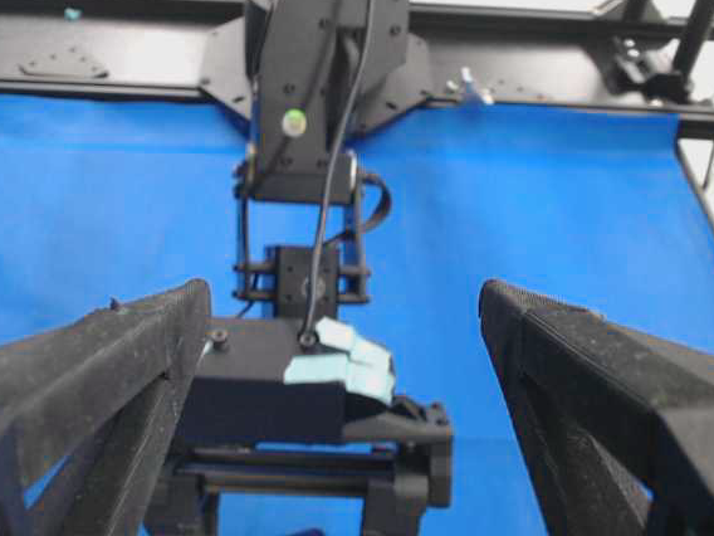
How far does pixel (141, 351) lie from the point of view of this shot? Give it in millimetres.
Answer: 126 millimetres.
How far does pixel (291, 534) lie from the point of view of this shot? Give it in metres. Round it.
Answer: 0.42 metres.
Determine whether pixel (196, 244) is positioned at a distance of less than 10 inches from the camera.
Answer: Nope.
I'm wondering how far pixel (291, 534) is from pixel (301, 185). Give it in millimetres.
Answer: 188 millimetres.
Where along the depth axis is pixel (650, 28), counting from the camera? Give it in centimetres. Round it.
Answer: 80 centimetres.
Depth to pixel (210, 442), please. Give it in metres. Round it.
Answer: 0.28 metres.
